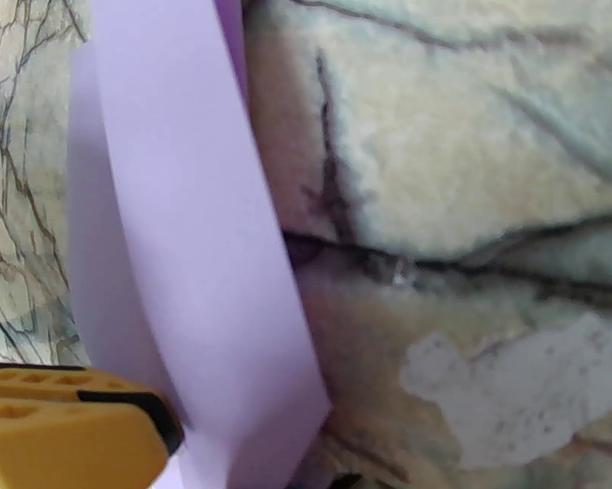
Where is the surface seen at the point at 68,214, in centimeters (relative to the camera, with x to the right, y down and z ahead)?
(-8.0, -1.0, 15.8)

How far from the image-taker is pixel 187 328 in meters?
0.109

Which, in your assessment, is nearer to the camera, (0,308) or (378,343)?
(378,343)

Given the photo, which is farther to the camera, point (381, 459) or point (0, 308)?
point (0, 308)

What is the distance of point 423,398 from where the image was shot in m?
0.076

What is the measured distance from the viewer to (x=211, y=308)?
10.3cm

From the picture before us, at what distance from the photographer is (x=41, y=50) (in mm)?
169

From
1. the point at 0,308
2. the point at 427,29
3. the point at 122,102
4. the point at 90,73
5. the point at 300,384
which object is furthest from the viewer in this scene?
the point at 0,308

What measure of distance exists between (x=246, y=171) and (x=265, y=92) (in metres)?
0.015

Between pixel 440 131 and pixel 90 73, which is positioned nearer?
pixel 440 131

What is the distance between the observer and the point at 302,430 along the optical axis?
0.092 meters

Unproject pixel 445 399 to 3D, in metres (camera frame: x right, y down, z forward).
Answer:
(0.022, 0.024, 0.074)

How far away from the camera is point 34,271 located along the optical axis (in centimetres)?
19.5

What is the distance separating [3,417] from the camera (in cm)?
8.7

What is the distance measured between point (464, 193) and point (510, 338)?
0.070 ft

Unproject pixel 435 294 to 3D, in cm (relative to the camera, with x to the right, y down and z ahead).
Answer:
(1.9, 0.7, 7.3)

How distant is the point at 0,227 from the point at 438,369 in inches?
9.46

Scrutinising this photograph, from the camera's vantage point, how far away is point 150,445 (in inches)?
3.78

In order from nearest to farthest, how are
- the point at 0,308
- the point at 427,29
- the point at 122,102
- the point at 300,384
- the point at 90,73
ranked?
the point at 427,29 < the point at 300,384 < the point at 122,102 < the point at 90,73 < the point at 0,308

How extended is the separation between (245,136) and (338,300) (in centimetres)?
3.4

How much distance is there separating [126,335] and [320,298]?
0.244 feet

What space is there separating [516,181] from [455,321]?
22mm

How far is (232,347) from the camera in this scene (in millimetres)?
101
